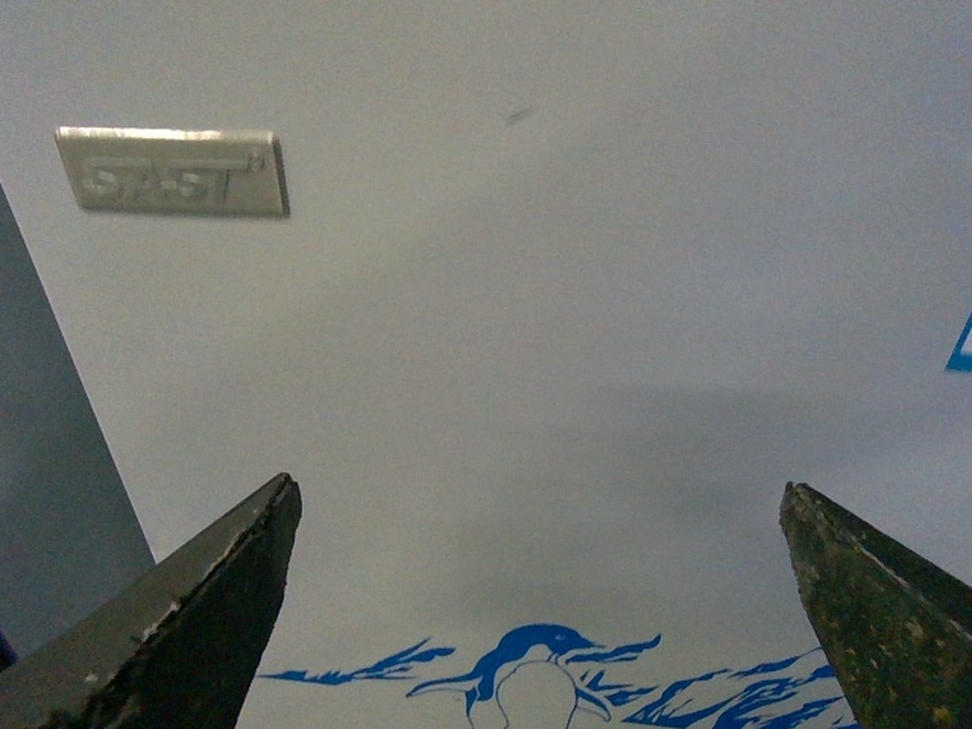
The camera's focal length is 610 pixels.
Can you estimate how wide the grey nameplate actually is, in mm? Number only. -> 26
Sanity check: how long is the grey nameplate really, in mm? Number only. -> 72
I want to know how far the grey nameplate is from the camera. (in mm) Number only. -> 187
